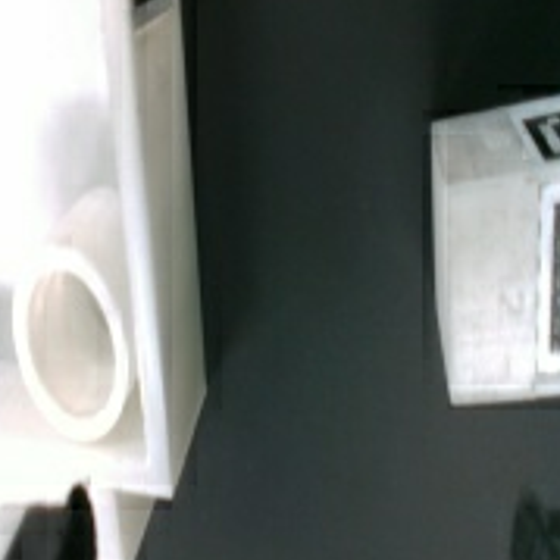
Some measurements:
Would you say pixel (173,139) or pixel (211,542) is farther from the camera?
Pixel (211,542)
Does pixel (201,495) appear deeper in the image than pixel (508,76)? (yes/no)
Yes
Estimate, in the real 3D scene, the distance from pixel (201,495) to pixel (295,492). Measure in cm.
3.4 centimetres
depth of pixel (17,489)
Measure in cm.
15.0 centimetres
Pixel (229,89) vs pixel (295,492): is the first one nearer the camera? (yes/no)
Yes
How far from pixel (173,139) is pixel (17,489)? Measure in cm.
7.8 centimetres
